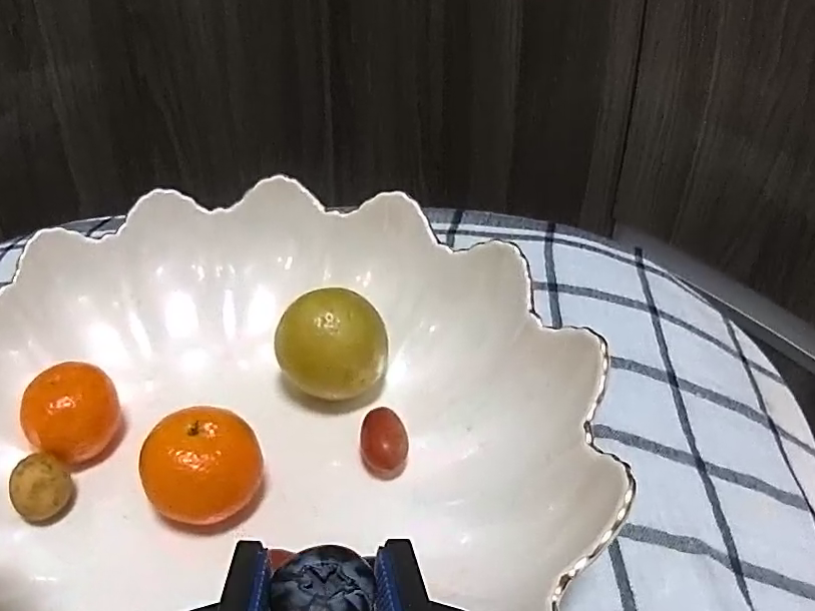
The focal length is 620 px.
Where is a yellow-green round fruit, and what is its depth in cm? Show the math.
Pixel: (332, 346)
Endpoints: (331, 287), (331, 401)
Apparent size = 401 − 287 = 114 px
Real size ≈ 4.7 cm
Depth = focal length × real size / apparent size = 620 × 4.7 / 114 = 25.6 cm
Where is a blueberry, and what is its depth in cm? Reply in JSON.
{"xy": [321, 594], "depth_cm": 11.5}
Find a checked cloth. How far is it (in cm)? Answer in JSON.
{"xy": [716, 603], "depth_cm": 18.9}
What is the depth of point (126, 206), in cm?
61.3
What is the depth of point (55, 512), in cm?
22.9
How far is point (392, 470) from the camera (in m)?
0.246
